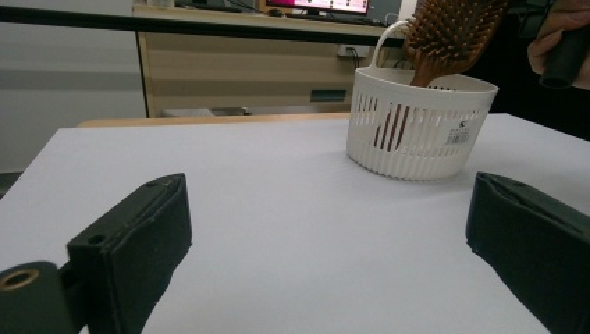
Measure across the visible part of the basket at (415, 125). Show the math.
Real span ≈ 15.0 cm
Edges: (355, 74), (468, 153)
Apparent span = √((468 - 355)² + (153 - 74)²) = 138 px
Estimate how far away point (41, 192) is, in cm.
25.2
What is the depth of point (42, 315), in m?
0.048
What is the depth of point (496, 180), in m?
0.083
